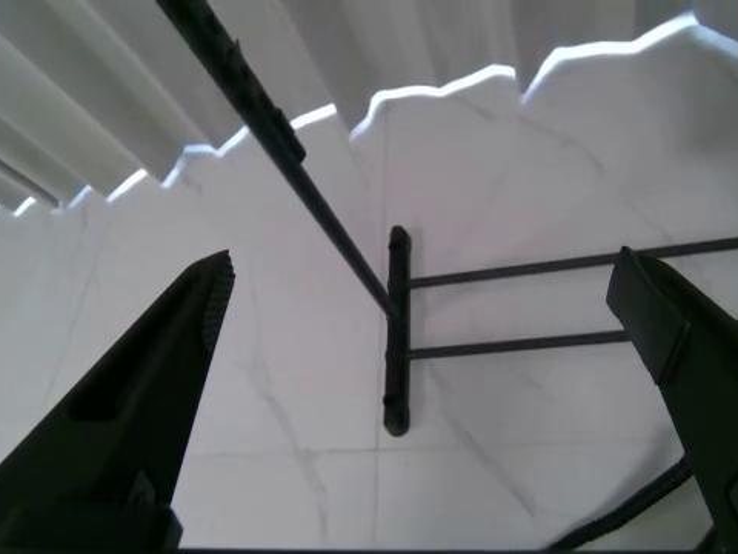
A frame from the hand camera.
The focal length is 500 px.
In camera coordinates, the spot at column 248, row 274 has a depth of one thousand one hundred twelve millimetres.
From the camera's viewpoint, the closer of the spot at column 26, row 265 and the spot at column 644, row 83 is the spot at column 644, row 83.
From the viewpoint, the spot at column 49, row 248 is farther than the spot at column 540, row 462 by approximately six hundred thirty-one millimetres.
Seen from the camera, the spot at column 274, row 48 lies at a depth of one thousand one hundred fifty-six millimetres.
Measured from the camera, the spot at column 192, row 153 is one thousand three hundred eighty-two millimetres away.
